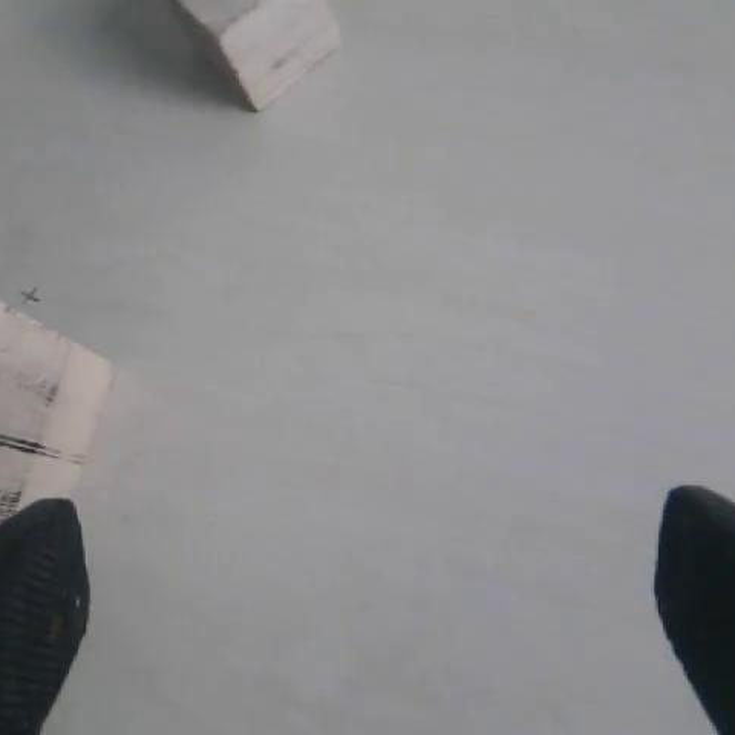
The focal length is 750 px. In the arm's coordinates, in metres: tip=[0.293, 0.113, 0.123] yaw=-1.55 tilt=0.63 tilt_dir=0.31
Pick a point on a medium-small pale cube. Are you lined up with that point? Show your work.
Medium-small pale cube: at (267, 42)
Where the gripper would land, going straight down: (441, 538)
Gap right in the picture ~ -0.066 m
Gap up in the picture ~ 0.189 m
Picture right, in the arm's axes = (cos(yaw), sin(yaw)) = (cos(-1.55), sin(-1.55)) = (0.021, -1.000)
Picture up, in the arm's axes = (-sin(yaw), cos(yaw)) = (1.000, 0.021)
Move = gap right * picture right + gap up * picture up = -0.066 * (0.021, -1.000) + 0.189 * (1.000, 0.021) = (0.188, 0.070) m
New position = tip + move = (0.293, 0.113) + (0.188, 0.070) = (0.481, 0.183) m
Distance to move = sqrt(0.188**2 + 0.070**2) = 0.201 m
Lined up (within 0.02 m)? 0.201 >= 0.02, so no
